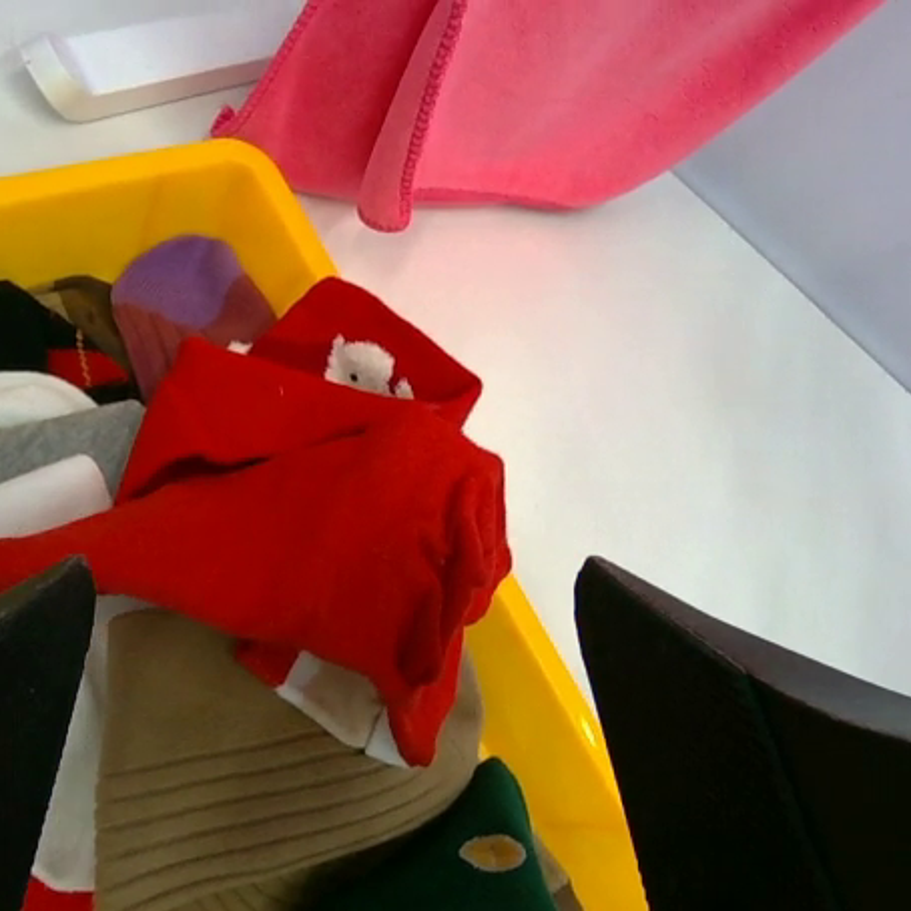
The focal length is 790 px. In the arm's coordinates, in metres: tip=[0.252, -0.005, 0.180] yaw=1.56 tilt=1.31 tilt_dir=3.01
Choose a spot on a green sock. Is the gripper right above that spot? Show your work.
Green sock: at (462, 893)
Going straight down, the gripper lands at: (277, 615)
Error right in the picture ≈ 0.061 m
Error up in the picture ≈ -0.059 m
Picture right, in the arm's axes = (cos(yaw), sin(yaw)) = (cos(1.56), sin(1.56)) = (0.011, 1.000)
Picture up, in the arm's axes = (-sin(yaw), cos(yaw)) = (-1.000, 0.011)
Move = error right * picture right + error up * picture up = 0.061 * (0.011, 1.000) + (-0.059) * (-1.000, 0.011) = (0.060, 0.060) m
Target = tip + move = (0.252, -0.005) + (0.060, 0.060) = (0.312, 0.055) m
Distance to move = sqrt(0.060^2 + 0.060^2) = 0.085 m
Lined up (within 0.02 m)? 0.085 >= 0.02, so no
